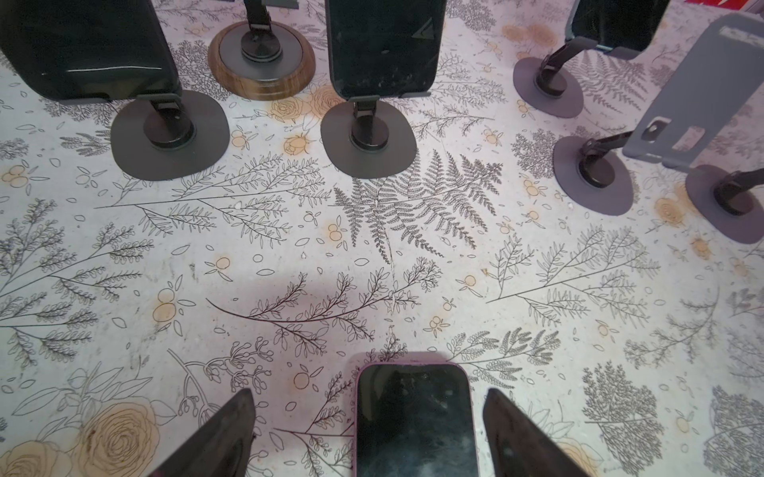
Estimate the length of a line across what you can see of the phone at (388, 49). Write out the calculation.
Physical size ≈ 7.1 cm
Opposite edges: (328, 49), (439, 49)
Size in pixels = 439 − 328 = 111 px
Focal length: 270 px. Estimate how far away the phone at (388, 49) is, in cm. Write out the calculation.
Depth = focal length × physical size ÷ size in pixels = 270 × 7.1 ÷ 111 = 17.3 cm
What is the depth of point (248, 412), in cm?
8.6
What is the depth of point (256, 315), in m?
0.17
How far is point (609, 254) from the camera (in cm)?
22.9
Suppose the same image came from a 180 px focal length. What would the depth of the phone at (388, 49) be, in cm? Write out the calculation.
Depth = focal length × physical size ÷ size in pixels = 180 × 7.1 ÷ 111 = 11.5 cm
